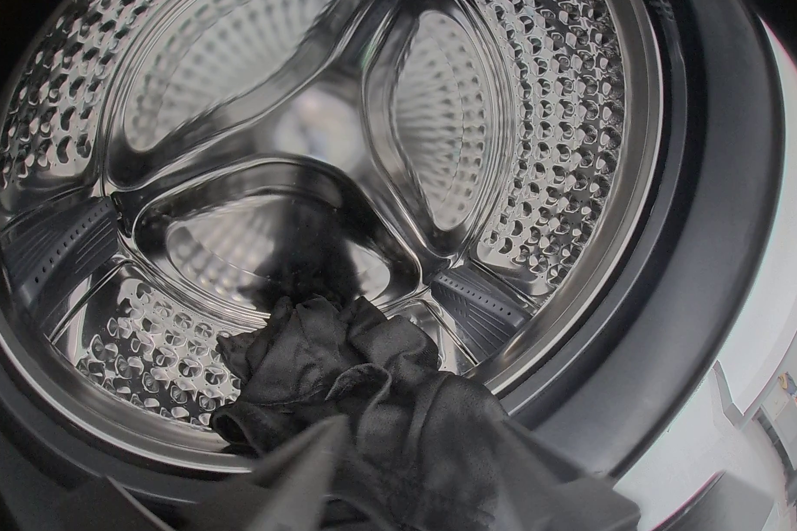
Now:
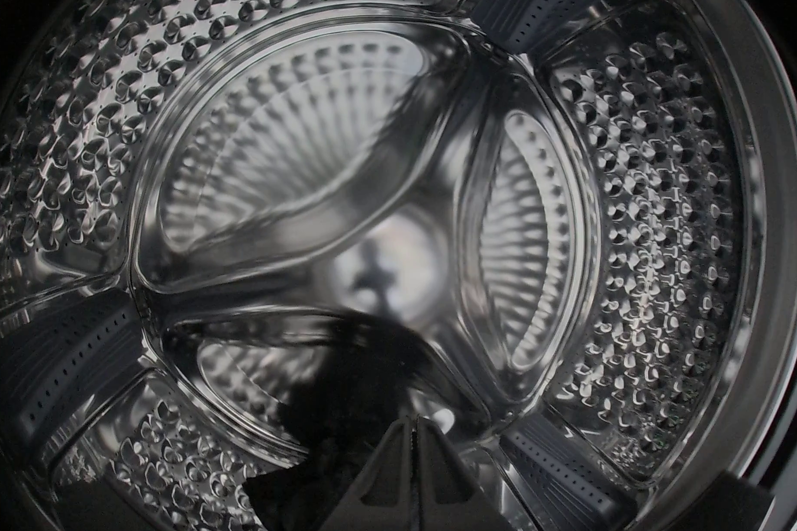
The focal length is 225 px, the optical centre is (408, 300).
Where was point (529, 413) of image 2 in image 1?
[456, 266]
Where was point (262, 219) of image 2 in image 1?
[213, 107]
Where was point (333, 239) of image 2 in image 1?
[266, 109]
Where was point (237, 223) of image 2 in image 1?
[193, 117]
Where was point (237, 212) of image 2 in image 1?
[193, 109]
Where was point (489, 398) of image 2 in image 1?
[417, 252]
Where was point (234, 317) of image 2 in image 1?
[193, 192]
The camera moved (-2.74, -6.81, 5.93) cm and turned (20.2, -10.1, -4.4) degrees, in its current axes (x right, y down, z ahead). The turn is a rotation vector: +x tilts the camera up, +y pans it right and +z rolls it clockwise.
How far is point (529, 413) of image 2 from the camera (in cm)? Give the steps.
Same point in image 1: (456, 266)
Lens distortion: too large to triangulate
Estimated depth ≈ 24.1 cm
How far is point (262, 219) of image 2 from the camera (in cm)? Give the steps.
Same point in image 1: (213, 107)
Lens distortion: too large to triangulate
Estimated depth ≈ 14.1 cm
